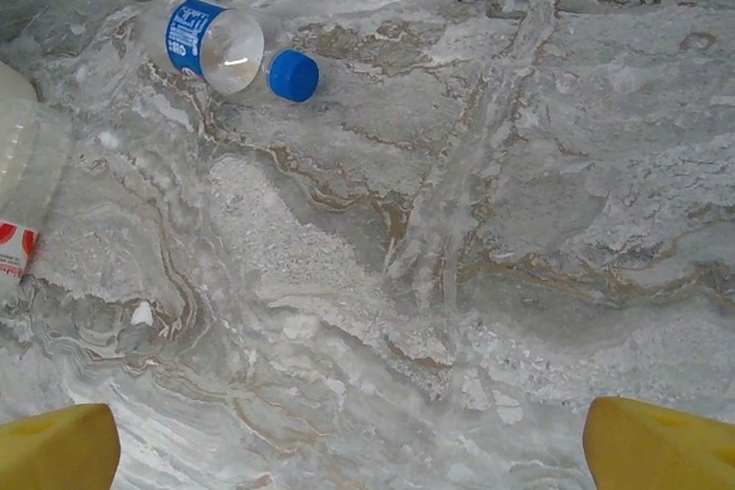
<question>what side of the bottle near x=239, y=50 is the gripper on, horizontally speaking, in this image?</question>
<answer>right</answer>
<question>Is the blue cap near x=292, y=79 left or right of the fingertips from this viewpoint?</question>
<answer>left</answer>
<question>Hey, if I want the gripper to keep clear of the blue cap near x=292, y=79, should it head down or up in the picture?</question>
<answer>down</answer>
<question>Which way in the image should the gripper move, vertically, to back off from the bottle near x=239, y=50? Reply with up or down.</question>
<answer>down</answer>
